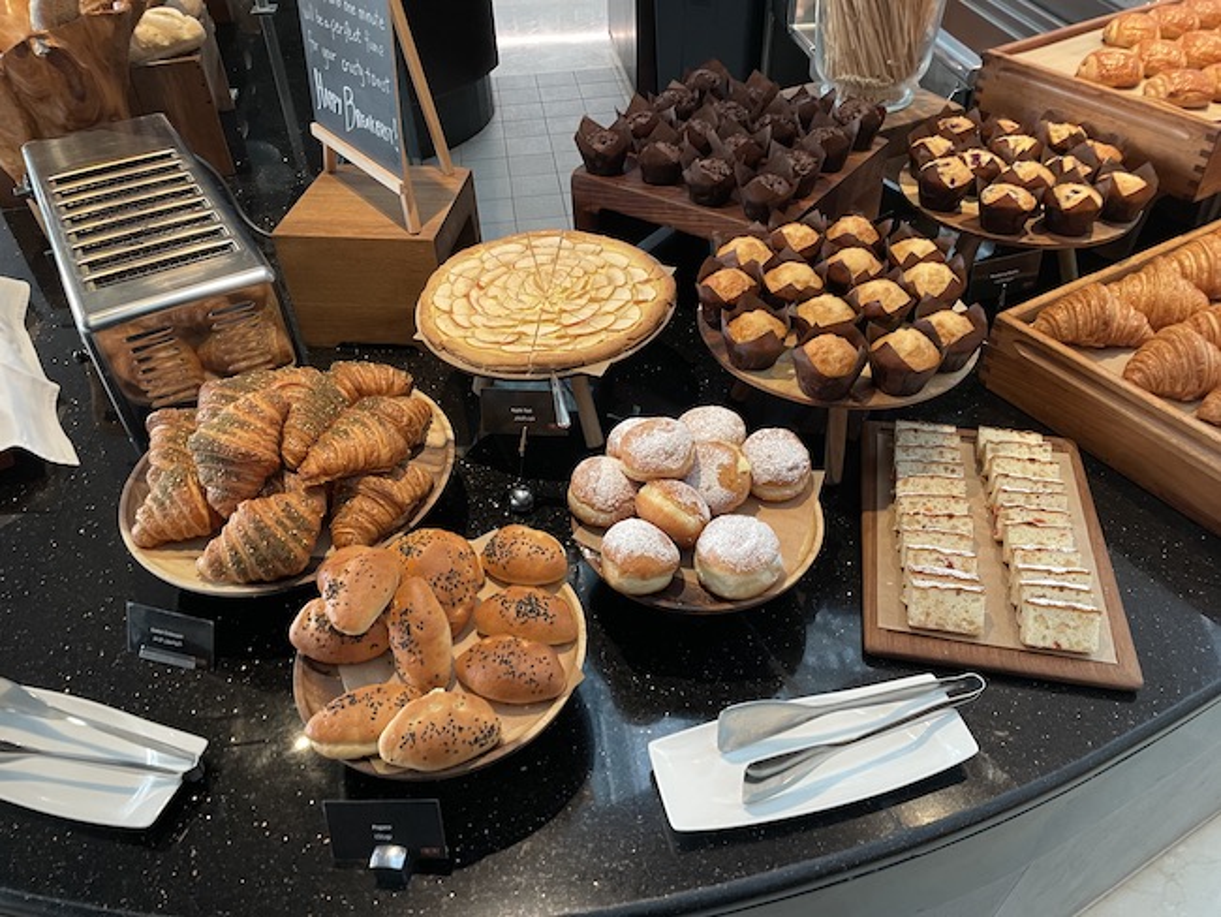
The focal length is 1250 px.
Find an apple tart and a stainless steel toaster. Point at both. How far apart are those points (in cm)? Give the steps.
Apple tart: at (543, 301), depth ≈ 137.3 cm
Stainless steel toaster: at (154, 265), depth ≈ 136.0 cm
Offset across the image ≈ 42.6 cm
Depth offset = 137.3 - 136.0 = 1.3 cm
Straight-line distance = √(offset across the image² + depth offset²) = √(42.6² + 1.3²) = 42.6 cm
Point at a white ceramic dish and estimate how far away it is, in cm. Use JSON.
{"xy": [818, 792], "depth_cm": 107.1}
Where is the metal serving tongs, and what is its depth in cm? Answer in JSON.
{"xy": [818, 752], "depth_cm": 108.0}
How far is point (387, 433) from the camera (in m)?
1.23
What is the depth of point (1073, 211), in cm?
146.2
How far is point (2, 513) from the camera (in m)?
1.42
